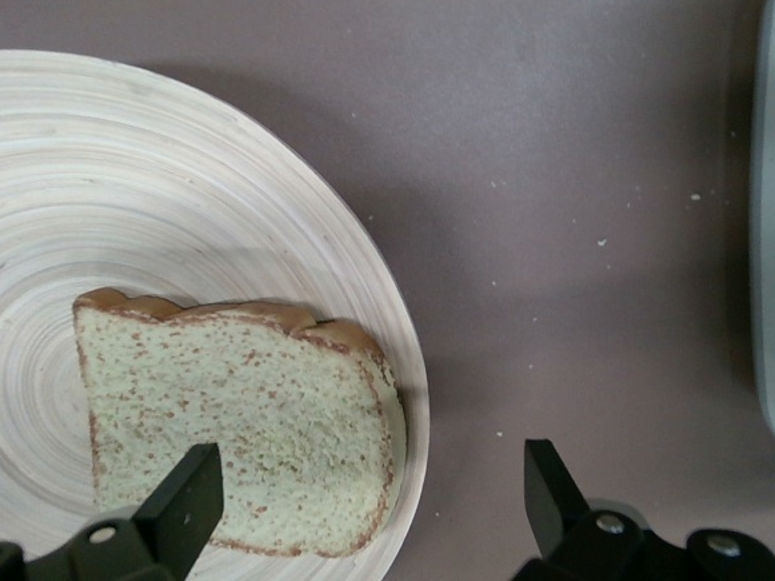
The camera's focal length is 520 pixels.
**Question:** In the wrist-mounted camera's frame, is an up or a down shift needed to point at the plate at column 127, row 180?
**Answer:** up

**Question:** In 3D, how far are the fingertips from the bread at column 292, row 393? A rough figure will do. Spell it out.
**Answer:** six centimetres

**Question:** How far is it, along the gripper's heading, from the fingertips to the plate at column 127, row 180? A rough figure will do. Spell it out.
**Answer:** six centimetres

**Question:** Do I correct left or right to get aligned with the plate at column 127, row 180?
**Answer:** left

